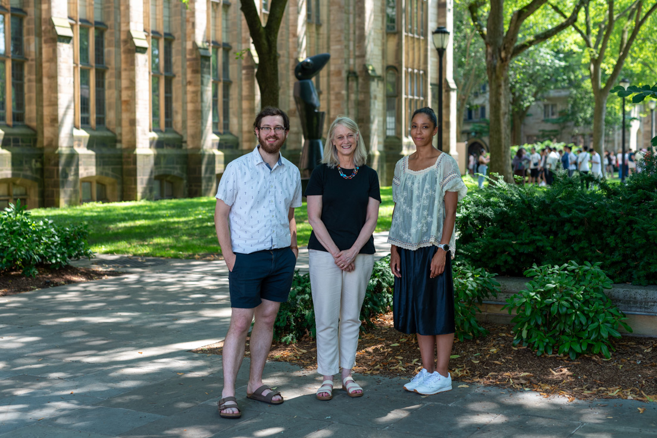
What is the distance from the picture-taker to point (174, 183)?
1092 inches

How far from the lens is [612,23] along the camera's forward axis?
29.8 metres

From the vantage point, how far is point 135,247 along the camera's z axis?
44.4ft

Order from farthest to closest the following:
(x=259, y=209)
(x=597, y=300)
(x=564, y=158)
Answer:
1. (x=564, y=158)
2. (x=597, y=300)
3. (x=259, y=209)

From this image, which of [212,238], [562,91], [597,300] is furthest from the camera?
[562,91]

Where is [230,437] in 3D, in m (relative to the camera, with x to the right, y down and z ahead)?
(-0.57, 1.26, 4.17)

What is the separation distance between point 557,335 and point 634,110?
238 ft

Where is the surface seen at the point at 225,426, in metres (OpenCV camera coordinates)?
(-0.62, 1.25, 4.36)

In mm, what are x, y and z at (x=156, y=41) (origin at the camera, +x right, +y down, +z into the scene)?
(-6440, -6641, 27094)

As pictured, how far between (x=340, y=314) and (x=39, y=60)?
21297mm

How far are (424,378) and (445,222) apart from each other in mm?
1095

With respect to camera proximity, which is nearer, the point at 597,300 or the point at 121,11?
the point at 597,300

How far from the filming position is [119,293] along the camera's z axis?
30.2 feet

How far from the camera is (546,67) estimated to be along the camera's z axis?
183 feet

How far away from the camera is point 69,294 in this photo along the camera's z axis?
907 cm

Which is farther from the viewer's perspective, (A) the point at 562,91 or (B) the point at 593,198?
(A) the point at 562,91

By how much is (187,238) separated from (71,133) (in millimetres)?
10674

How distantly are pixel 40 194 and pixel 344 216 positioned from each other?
2071cm

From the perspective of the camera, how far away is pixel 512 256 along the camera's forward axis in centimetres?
676

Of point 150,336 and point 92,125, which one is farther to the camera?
point 92,125

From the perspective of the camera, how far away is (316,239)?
492cm

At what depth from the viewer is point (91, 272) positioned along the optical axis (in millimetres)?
10750

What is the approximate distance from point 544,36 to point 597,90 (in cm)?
1514
